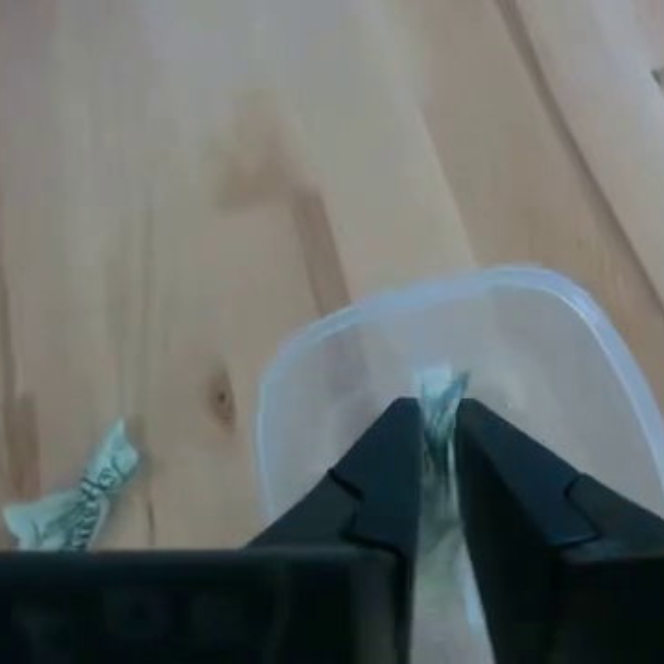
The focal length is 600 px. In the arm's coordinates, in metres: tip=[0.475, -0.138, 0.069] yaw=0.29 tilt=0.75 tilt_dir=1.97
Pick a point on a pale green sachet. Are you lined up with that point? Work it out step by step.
Pale green sachet: pixel (56, 524)
Spot straight below the gripper: (451, 485)
Offset right in the image ≈ -0.116 m
Offset up in the image ≈ -0.011 m
Image right, in the arm's axes = (cos(yaw), sin(yaw)) = (cos(0.29), sin(0.29)) = (0.958, 0.286)
Image up, in the arm's axes = (-sin(yaw), cos(yaw)) = (-0.286, 0.958)
Move = offset right × image right + offset up × image up = -0.116 × (0.958, 0.286) + (-0.011) × (-0.286, 0.958) = (-0.108, -0.044) m
Target = tip + move = (0.475, -0.138) + (-0.108, -0.044) = (0.367, -0.182) m
Length of the move = √((-0.108)² + (-0.044)²) = 0.117 m
Lined up (within 0.02 m)? 0.117 ≥ 0.02, so no
